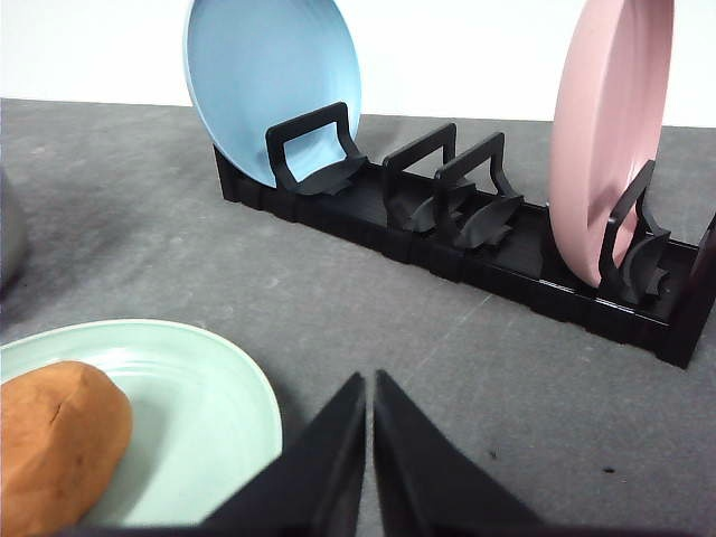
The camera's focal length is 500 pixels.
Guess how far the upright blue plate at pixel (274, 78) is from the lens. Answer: 47.3 cm
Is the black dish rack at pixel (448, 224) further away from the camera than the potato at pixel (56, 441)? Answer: yes
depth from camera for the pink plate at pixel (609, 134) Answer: 35.5 cm
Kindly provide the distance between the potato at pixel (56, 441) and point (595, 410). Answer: 25.0 cm
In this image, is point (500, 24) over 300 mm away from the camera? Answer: yes
